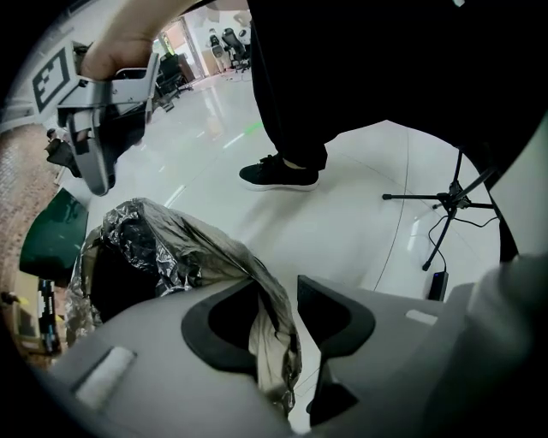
### From the camera's point of view, is the surface at column 350, row 282 or the surface at column 344, row 193 farther away?
The surface at column 344, row 193 is farther.

### depth of the surface at column 321, row 258
I need it in centimetres.
I'd say 34.3cm.

### Which of the surface at column 326, row 175 or the surface at column 332, row 245 is the shorter distance from the camera?
The surface at column 332, row 245, I think.

### So how far is the surface at column 344, row 193 from the surface at column 332, row 245 (centimetres)?
Close to 19.5cm.

### Depth estimate for the surface at column 224, row 154, please. I need it in centimetres.
The camera is 59.4cm from the surface at column 224, row 154.

